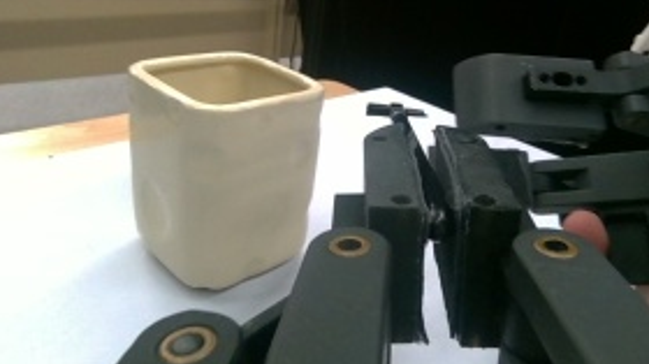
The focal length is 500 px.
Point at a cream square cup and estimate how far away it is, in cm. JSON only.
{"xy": [225, 110], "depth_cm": 22.0}
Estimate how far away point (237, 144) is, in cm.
23.0
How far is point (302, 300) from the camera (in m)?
0.06
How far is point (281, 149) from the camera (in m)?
0.25
